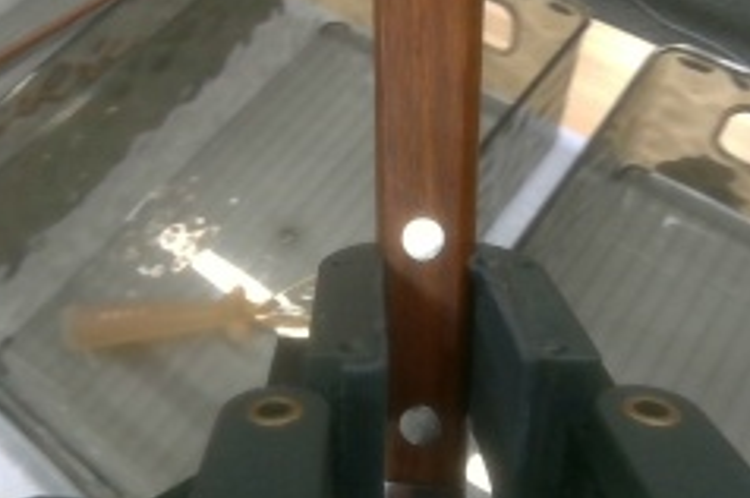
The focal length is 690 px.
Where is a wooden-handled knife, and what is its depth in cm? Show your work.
Location: (423, 64)
Edge pixels: (382, 252), (471, 252)
Size in the image = 471 - 382 = 89 px
True size: about 1.1 cm
Distance = focal length * true size / size in the image = 690 * 1.1 / 89 = 8.5 cm
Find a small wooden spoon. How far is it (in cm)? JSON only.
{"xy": [174, 326], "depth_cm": 30.4}
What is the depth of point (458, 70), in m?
0.08
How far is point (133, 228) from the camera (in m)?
0.34
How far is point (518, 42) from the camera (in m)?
0.32
